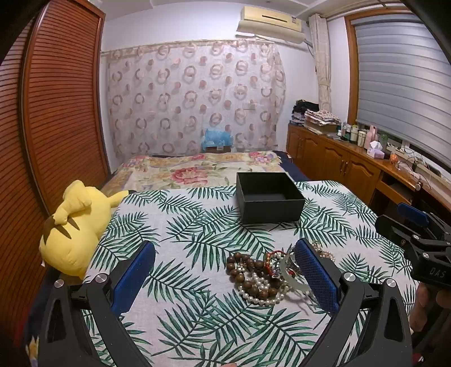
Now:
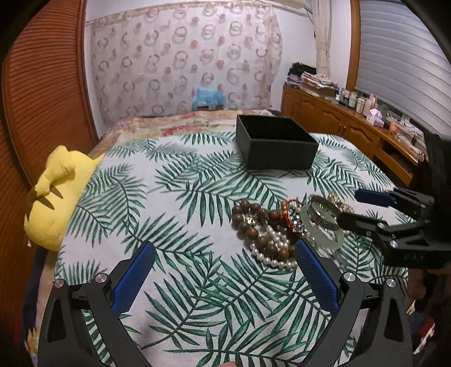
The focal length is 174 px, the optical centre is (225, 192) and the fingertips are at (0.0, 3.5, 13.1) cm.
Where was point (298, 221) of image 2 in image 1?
[277, 270]
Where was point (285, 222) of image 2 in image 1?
[267, 271]
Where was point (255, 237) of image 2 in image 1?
[242, 281]
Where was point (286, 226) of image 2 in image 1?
[268, 273]
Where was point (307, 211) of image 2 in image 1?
[285, 261]
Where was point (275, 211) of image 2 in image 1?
[260, 261]
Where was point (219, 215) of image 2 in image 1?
[216, 263]
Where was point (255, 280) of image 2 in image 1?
[240, 312]
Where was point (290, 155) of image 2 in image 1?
[279, 211]
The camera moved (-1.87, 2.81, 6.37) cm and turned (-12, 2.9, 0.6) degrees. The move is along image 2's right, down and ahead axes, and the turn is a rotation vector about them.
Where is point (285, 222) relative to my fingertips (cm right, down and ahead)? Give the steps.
In image 1: (267, 271)
Lens distortion: too large to triangulate
Depth by eye ≈ 18.8 cm
Right of the camera ≈ 6.8 cm
Down from the camera ≈ 3.5 cm
Offset = (right, down, depth) - fingertips = (6.8, 3.5, 18.8) - (0.0, 3.5, 13.1) = (6.8, 0.0, 5.7) cm
Would the fingertips close on that exact spot? no
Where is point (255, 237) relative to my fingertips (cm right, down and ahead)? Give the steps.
In image 1: (242, 281)
Lens distortion: significant, but it mostly cancels in the depth
With the camera's turn undone = (242, 281) rotated by (12, -2.9, -0.6) degrees = (233, 239)
Shift in x = 233 - 255 = -22 px
Pixels from centre = 233 - 225 = 8 px
Depth = (focal length × move right - pixels from centre × move ahead) / shift = (174 × (-1.87) - 8 × 6.37) / (-22) = (-325.38 - 50.96) / (-22) = -376.34 / (-22) = 17.1 cm
Right of the camera ≈ 3.1 cm
Down from the camera ≈ 4.6 cm
Offset = (right, down, depth) - fingertips = (3.1, 4.6, 17.1) - (0.0, 3.5, 13.1) = (3.1, 1.1, 4.0) cm
Would the fingertips close on that exact spot? no
